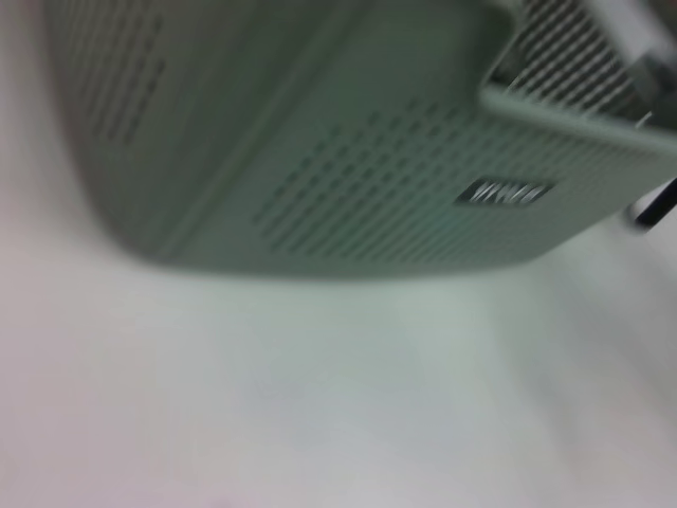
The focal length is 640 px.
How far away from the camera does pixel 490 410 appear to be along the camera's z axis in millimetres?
387

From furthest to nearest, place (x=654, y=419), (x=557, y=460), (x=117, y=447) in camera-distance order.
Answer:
(x=654, y=419), (x=557, y=460), (x=117, y=447)

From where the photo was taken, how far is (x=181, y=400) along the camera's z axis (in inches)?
10.95

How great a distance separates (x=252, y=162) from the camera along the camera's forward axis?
23.7 centimetres

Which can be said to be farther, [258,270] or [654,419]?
[654,419]

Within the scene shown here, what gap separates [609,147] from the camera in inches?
11.98

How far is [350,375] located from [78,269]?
144mm

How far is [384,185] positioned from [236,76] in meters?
0.09

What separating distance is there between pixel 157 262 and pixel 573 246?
0.38 metres

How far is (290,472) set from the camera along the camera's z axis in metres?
0.29

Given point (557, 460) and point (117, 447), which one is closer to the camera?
point (117, 447)

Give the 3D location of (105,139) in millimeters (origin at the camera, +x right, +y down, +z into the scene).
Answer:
(-96, -51, 275)

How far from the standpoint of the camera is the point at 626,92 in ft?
1.50

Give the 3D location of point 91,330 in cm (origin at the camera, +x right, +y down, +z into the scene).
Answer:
(-10.1, 3.0, 27.2)

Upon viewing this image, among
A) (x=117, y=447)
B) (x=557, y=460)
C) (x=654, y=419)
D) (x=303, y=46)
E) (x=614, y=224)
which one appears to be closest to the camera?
(x=303, y=46)

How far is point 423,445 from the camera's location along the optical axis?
1.126 ft

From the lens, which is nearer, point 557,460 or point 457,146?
point 457,146

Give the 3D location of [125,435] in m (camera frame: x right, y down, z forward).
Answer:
(-0.082, 0.070, 0.258)

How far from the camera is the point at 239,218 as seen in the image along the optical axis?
0.27 meters

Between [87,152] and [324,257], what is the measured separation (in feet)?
0.40

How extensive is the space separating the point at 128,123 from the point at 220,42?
69 mm

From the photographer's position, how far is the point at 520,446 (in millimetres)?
386

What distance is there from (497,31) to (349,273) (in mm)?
179
